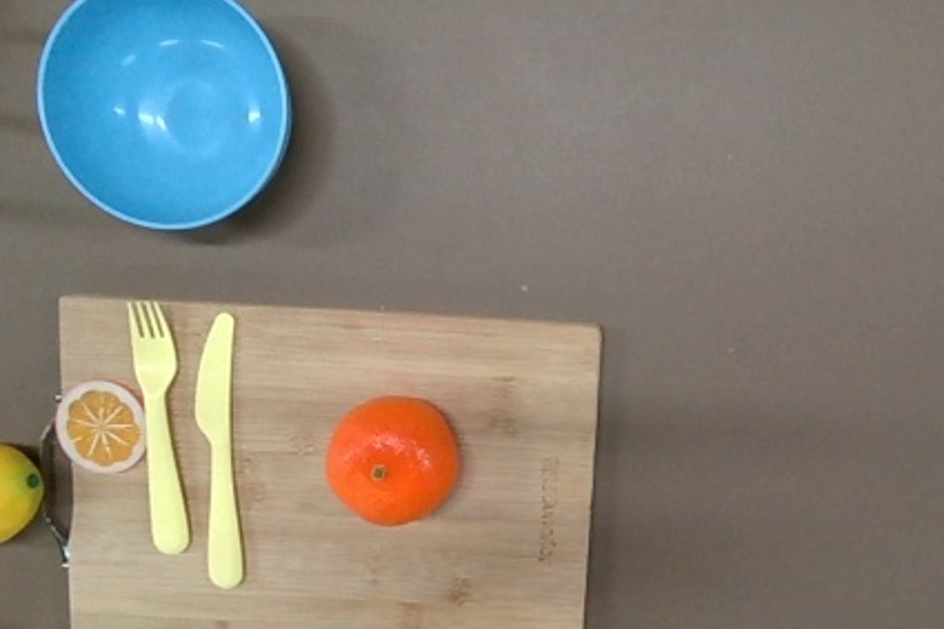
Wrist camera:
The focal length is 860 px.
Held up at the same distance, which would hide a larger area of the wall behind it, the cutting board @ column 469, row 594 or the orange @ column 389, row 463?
the cutting board
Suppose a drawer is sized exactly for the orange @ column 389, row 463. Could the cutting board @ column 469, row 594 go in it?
no
